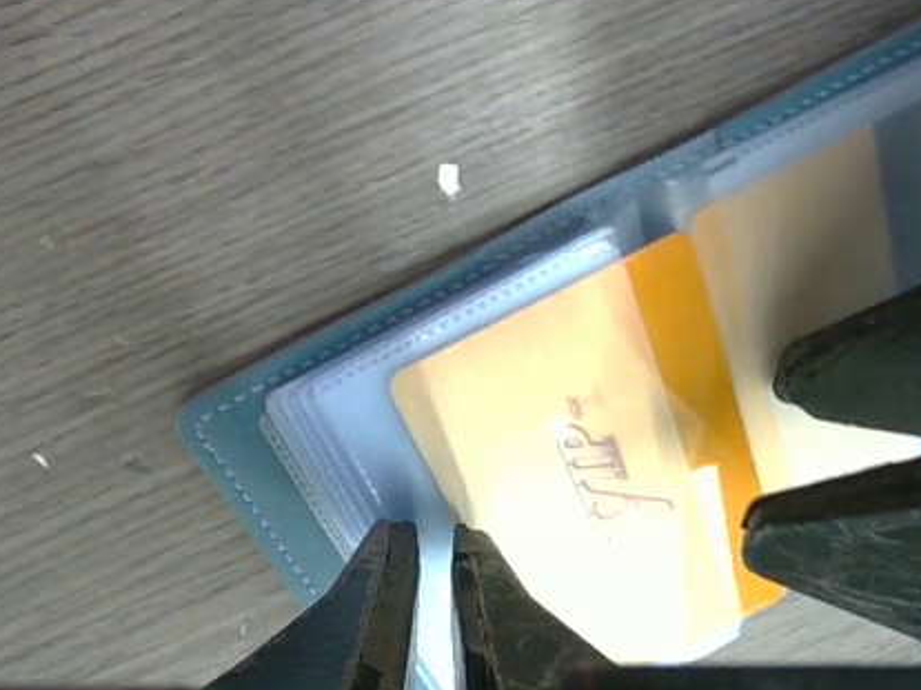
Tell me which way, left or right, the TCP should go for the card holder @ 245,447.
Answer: Left
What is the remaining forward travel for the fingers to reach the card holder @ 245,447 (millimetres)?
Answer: 12 millimetres
